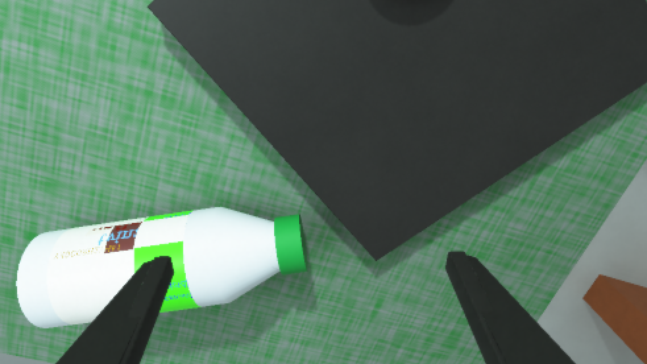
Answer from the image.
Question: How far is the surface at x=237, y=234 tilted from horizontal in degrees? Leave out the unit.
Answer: 62

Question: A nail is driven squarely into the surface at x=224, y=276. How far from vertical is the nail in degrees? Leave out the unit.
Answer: 24

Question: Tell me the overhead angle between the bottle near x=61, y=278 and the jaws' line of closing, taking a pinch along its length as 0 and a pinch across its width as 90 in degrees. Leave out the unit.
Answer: 8

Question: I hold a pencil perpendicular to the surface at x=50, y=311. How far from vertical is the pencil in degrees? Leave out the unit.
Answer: 7

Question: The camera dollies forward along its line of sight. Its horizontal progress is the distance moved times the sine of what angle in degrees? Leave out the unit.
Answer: 26

